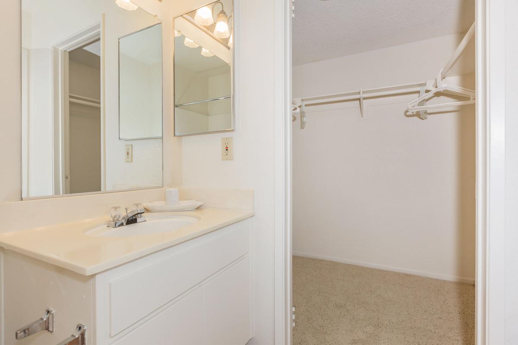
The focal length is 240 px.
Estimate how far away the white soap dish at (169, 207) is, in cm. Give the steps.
Edges: (143, 207), (202, 205)
Actual size ≈ 32.4 cm
Size in the image = √((202 − 143)² + (207 − 205)²) = 59 px
Depth = focal length × actual size ÷ size in the image = 240 × 32.4 ÷ 59 = 131.8 cm
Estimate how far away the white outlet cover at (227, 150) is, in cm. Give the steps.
Edges: (227, 137), (227, 160)
Actual size ≈ 13.8 cm
Size in the image = 160 − 137 = 23 px
Depth = focal length × actual size ÷ size in the image = 240 × 13.8 ÷ 23 = 144.0 cm
